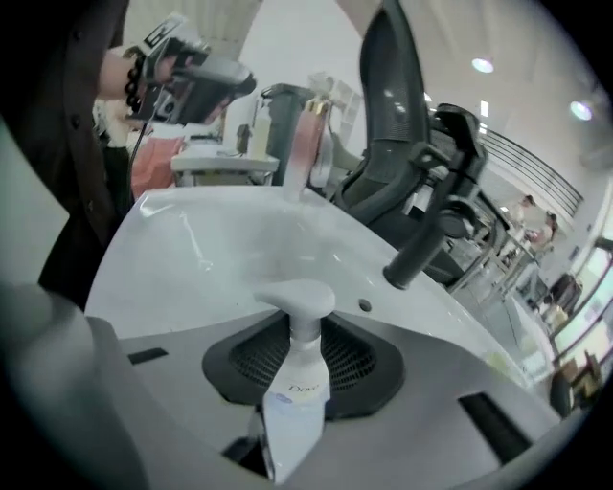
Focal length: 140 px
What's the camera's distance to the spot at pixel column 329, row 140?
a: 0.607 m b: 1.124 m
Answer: b
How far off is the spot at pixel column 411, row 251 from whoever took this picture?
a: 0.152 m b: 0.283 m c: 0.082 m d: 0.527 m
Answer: a
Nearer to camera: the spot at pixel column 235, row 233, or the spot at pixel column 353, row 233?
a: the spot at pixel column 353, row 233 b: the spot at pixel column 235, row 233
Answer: b
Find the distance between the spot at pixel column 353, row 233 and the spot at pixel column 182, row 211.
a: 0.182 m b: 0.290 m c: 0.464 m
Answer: b
